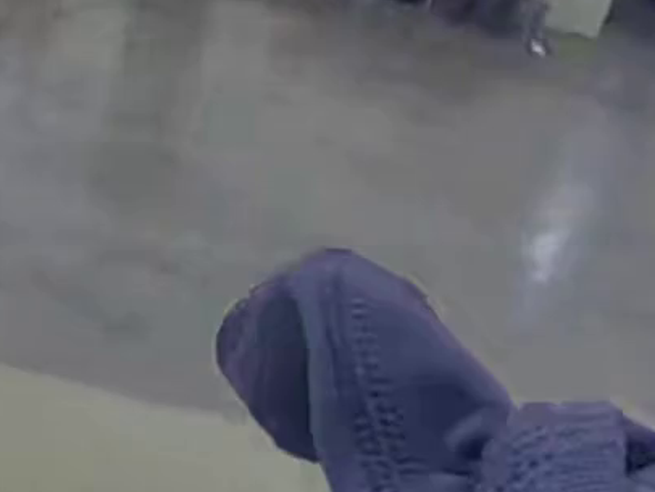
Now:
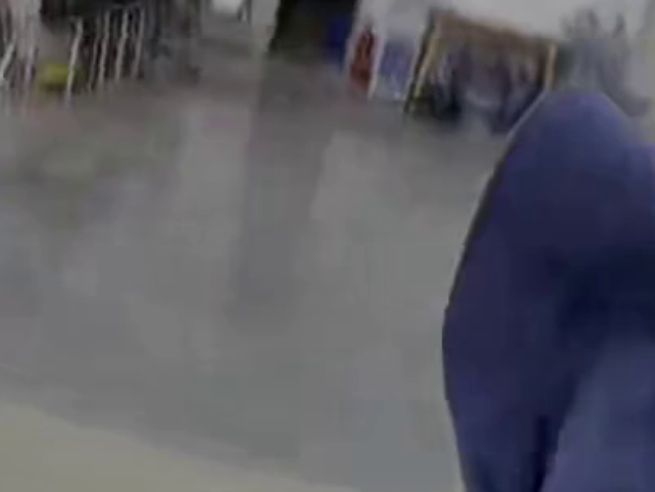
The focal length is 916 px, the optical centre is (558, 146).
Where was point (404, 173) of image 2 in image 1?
[290, 40]
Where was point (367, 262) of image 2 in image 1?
[245, 135]
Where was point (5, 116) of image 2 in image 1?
out of view
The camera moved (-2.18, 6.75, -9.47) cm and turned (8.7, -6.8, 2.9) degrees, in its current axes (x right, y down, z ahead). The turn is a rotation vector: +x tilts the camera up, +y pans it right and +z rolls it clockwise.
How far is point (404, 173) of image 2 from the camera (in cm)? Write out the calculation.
Match in image 1: (290, 40)
Lens distortion: too large to triangulate
Estimated depth ≈ 492.3 cm
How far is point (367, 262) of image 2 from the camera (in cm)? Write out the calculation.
Match in image 1: (245, 135)
Lens distortion: too large to triangulate
Estimated depth ≈ 349.5 cm
